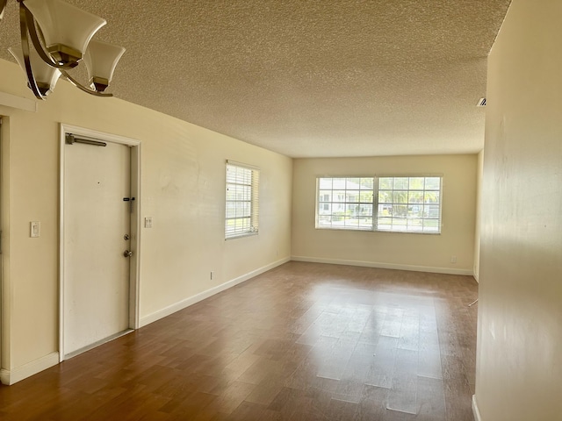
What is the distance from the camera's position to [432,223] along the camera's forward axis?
722 centimetres

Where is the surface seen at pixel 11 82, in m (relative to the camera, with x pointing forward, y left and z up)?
(2.61, 1.93, 0.91)

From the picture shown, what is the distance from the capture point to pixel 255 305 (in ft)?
15.5

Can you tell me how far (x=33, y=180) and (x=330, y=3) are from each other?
2460mm

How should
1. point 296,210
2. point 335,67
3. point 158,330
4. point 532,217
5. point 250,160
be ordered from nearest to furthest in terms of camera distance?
1. point 532,217
2. point 335,67
3. point 158,330
4. point 250,160
5. point 296,210

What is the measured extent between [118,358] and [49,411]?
32.1 inches

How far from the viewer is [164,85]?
307 cm

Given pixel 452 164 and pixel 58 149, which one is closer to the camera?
pixel 58 149

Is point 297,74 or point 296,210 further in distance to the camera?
point 296,210

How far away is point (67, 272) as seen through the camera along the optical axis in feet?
10.2

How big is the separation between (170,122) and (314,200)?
4.39 metres

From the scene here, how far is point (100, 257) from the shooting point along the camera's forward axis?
3465mm

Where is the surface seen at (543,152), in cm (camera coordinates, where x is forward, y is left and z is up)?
(117, -84, 19)

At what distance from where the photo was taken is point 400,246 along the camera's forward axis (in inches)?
290

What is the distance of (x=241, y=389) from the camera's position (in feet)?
8.69

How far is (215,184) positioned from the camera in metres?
5.20

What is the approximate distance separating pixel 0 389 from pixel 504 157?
351 centimetres

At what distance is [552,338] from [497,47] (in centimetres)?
167

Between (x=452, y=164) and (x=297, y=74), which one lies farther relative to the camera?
(x=452, y=164)

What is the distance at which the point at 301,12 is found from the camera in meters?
1.83

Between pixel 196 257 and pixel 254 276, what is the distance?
1839 mm

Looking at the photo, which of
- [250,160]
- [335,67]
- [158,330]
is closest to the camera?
[335,67]

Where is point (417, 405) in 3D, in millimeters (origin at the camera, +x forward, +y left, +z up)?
(2461, -920, -1316)
